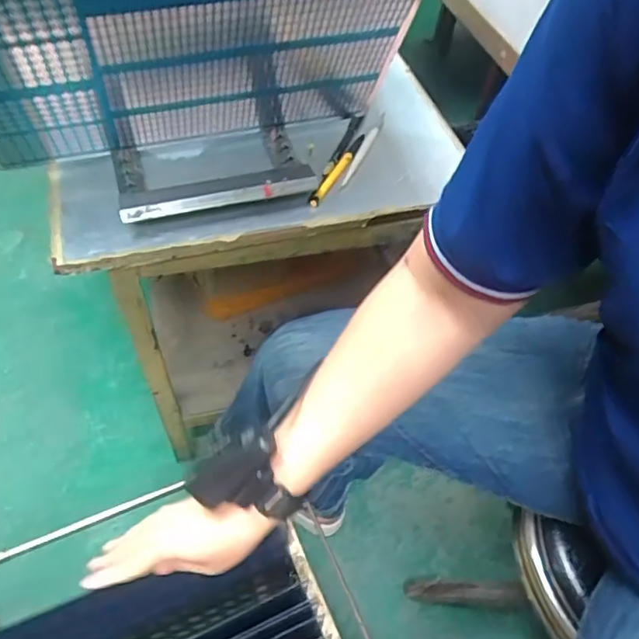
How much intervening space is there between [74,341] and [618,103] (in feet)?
3.471

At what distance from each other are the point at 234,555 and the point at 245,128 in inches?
17.61

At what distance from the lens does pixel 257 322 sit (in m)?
0.950

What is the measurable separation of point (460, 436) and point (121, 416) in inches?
27.40

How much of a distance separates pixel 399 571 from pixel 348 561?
0.081 metres

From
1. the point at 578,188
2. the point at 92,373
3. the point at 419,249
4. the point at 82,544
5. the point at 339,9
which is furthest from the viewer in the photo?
the point at 92,373

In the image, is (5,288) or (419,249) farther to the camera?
(5,288)

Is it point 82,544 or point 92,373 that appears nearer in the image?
point 82,544

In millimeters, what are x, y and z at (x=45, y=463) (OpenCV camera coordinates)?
(-469, 249, 948)

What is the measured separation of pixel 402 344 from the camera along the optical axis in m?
0.386

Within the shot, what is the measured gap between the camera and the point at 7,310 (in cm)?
120.8

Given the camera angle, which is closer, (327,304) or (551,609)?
(551,609)

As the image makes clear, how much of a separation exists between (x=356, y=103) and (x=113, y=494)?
0.711 meters

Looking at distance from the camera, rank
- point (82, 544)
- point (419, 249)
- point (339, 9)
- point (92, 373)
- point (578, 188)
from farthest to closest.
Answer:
point (92, 373), point (82, 544), point (339, 9), point (419, 249), point (578, 188)

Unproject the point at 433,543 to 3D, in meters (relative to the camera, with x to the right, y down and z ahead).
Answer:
(0.183, 0.360, 0.886)

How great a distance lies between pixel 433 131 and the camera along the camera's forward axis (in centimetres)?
74.9

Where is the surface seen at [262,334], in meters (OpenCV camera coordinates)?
(-0.096, 0.027, 0.947)

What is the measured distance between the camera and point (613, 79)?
24.7 centimetres

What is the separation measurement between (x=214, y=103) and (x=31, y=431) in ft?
2.344

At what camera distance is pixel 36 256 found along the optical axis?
121.0 centimetres

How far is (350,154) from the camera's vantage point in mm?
659

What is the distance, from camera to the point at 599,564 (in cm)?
52.4

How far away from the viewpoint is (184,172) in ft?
2.205
